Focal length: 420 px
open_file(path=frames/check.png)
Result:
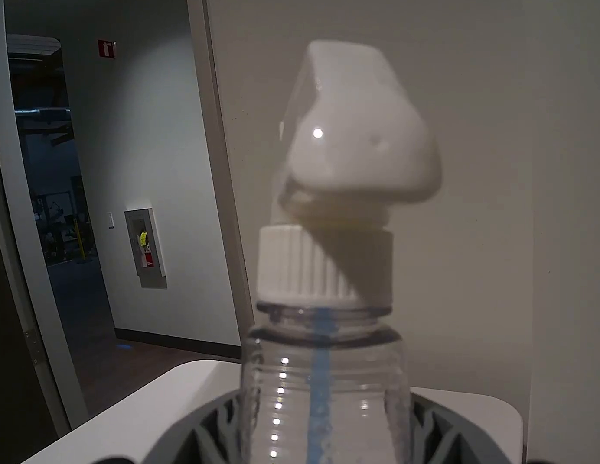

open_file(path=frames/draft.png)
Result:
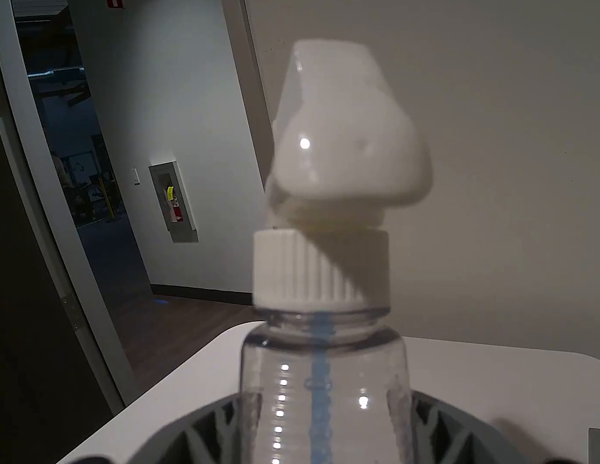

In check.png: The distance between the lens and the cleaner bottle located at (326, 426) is 8.9 cm.
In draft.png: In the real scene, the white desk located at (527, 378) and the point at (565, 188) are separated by 19.3 cm, point to point.
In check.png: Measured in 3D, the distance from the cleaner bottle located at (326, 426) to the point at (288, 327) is 2.4 cm.
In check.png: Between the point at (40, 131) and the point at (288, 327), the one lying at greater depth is the point at (40, 131).
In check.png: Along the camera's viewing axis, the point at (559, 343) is 20.5 cm out.
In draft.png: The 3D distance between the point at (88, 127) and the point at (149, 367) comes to 253.6 cm.
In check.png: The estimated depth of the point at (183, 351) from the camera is 324.3 cm.
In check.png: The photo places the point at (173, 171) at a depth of 287.8 cm.
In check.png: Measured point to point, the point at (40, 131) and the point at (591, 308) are 453.4 cm apart.
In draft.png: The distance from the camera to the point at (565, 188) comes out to 39.6 cm.
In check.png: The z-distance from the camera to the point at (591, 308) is 19.3 cm.
